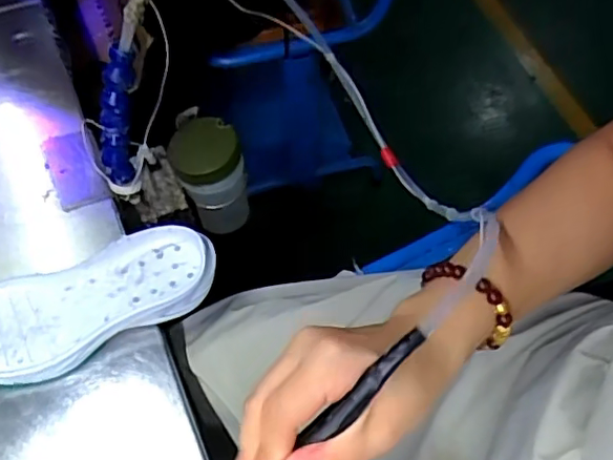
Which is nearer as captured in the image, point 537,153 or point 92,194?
point 92,194

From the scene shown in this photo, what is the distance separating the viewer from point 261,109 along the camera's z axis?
109.5 centimetres

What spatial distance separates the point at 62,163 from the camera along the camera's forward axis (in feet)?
1.833

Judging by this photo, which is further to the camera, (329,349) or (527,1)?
(527,1)

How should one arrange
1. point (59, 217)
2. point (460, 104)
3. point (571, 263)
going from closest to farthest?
point (571, 263), point (59, 217), point (460, 104)

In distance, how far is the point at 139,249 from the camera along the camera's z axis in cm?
49.6

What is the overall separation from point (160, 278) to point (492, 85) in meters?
1.308

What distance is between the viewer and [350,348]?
25.5 centimetres

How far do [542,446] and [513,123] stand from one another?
1.381 metres

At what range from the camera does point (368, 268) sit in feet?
2.022

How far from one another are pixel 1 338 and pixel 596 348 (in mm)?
421

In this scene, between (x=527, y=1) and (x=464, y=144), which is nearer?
(x=464, y=144)

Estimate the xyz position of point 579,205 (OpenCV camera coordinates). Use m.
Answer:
(0.148, -0.012, 0.330)

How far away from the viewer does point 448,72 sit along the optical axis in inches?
63.70

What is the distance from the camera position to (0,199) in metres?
0.547

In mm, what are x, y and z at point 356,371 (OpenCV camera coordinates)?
(21, 60, 251)

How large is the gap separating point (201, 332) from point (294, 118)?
673mm

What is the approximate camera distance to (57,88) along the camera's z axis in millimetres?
606

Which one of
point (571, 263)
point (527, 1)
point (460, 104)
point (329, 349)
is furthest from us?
point (527, 1)

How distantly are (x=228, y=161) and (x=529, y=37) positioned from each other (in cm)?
139.1

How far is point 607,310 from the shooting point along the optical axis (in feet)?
1.326

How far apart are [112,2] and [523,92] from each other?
3.697 ft

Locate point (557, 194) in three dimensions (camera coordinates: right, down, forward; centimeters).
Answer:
(13.9, -1.8, 34.0)
